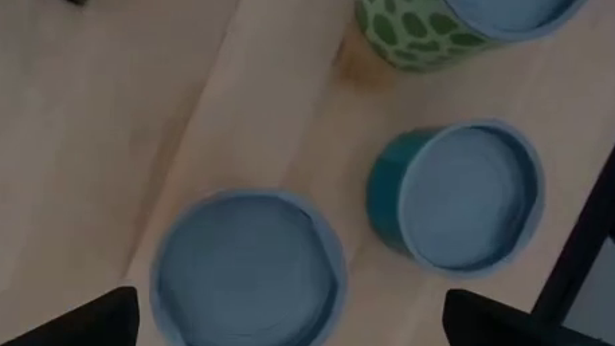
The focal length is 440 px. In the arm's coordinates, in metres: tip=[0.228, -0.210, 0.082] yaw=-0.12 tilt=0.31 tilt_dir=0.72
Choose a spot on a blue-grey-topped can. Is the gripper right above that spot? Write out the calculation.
Blue-grey-topped can: pixel (249, 279)
Spot straight below the gripper: (264, 276)
Error right in the picture ≈ -0.005 m
Error up in the picture ≈ -0.002 m
Picture right, in the arm's axes = (cos(yaw), sin(yaw)) = (cos(-0.12), sin(-0.12)) = (0.993, -0.120)
Picture up, in the arm's axes = (-sin(yaw), cos(yaw)) = (0.120, 0.993)
Move = error right × picture right + error up × picture up = -0.005 × (0.993, -0.120) + (-0.002) × (0.120, 0.993) = (-0.005, -0.001) m
New position = tip + move = (0.228, -0.210) + (-0.005, -0.001) = (0.223, -0.211) m
Length of the move = √((-0.005)² + (-0.001)²) = 0.005 m
Lined up (within 0.02 m)? 0.005 < 0.02, so yes
